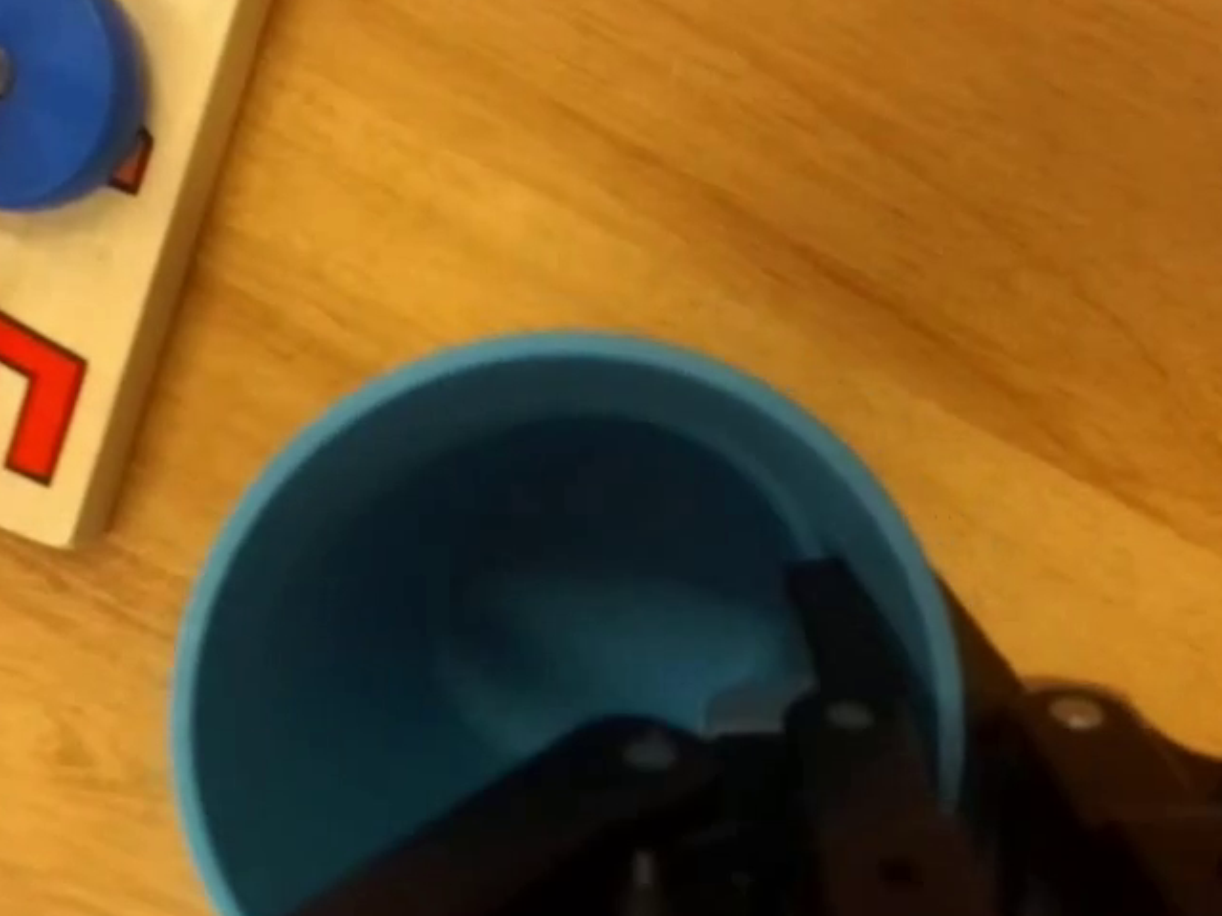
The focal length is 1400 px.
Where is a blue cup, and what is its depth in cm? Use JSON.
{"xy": [492, 572], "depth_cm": 20.2}
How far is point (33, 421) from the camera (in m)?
0.22
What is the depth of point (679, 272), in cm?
21.2
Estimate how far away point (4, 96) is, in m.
0.20
